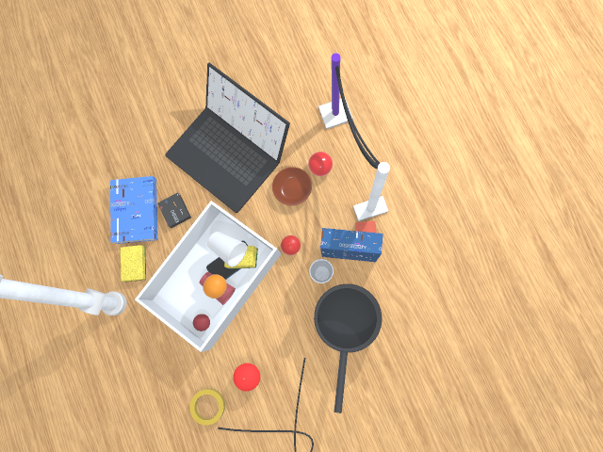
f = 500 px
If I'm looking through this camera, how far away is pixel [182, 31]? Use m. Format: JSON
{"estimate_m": 1.80}
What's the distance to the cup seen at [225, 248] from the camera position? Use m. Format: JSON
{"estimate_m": 1.50}
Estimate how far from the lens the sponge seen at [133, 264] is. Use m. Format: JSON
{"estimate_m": 1.62}
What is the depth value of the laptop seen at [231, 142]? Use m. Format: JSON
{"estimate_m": 1.70}
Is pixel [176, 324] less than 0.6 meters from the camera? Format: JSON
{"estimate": false}
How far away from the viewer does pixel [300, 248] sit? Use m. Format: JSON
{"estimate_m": 1.59}
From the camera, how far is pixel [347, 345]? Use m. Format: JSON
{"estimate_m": 1.55}
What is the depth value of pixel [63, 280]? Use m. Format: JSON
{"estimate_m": 1.66}
